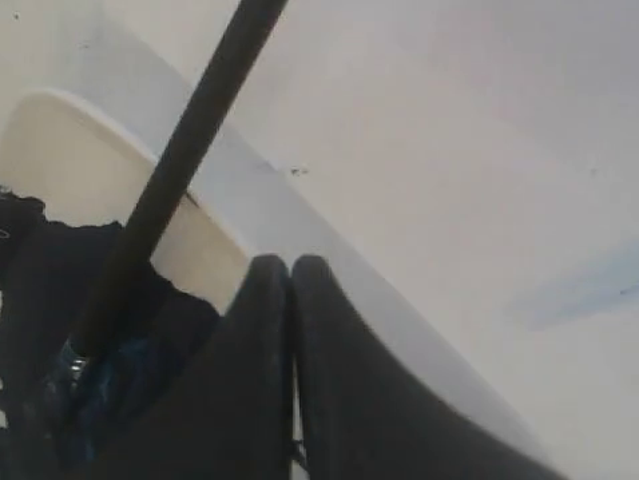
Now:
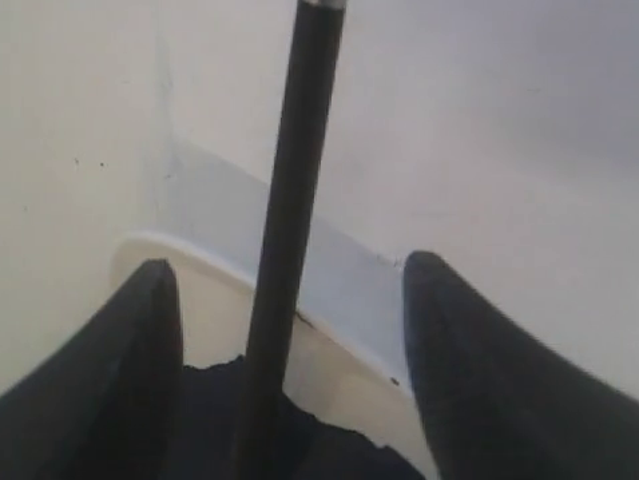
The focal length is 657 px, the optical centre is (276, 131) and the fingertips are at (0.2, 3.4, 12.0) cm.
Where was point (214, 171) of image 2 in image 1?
[137, 54]
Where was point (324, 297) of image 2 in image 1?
[212, 184]
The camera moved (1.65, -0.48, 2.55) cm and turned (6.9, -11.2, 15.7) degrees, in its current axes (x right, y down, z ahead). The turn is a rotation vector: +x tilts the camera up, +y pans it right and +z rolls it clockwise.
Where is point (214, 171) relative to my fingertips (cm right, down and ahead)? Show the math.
In image 1: (137, 54)
Lens distortion: small
With the camera's turn undone = (137, 54) rotated by (-6.9, 11.2, -15.7) degrees = (262, 156)
Parallax in x = 262 - 214 = 48 px
Pixels from centre = 262 - 276 = -14 px
Depth = (focal length × move right - pixels from centre × move ahead) / parallax = (657 × 1.65 - (-14) × 2.55) / 48 = (1084.05 - (-35.7)) / 48 = 1119.75 / 48 = 23.3 cm
Right of the camera = (x - centre x) × depth / focal length = (214 - 276) × 23.3 / 657 = -2.2 cm
Down from the camera = (y - centre y) × depth / focal length = (171 - 131) × 23.3 / 657 = 1.4 cm
From the fingertips = (right, down, depth) - fingertips = (-2.2, 1.4, 23.3) - (0.2, 3.4, 12.0) = (-2.4, -2.0, 11.3) cm
If I closed now, would that point be between the fingertips? no
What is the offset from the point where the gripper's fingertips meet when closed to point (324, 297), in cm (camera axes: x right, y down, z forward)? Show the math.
In image 1: (212, 184)
Lens distortion: small
With the camera's turn undone = (212, 184) rotated by (-6.9, 11.2, -15.7) degrees = (368, 262)
Parallax in x = 368 - 324 = 44 px
Pixels from centre = 368 - 276 = 92 px
Depth = (focal length × move right - pixels from centre × move ahead) / parallax = (657 × 1.65 - 92 × 2.55) / 44 = (1084.05 - 234.6) / 44 = 849.45 / 44 = 19.3 cm
Right of the camera = (x - centre x) × depth / focal length = (324 - 276) × 19.3 / 657 = 1.4 cm
Down from the camera = (y - centre y) × depth / focal length = (297 - 131) × 19.3 / 657 = 4.9 cm
From the fingertips = (right, down, depth) - fingertips = (1.4, 4.9, 19.3) - (0.2, 3.4, 12.0) = (1.2, 1.5, 7.3) cm
If I closed now, would that point be between the fingertips? no
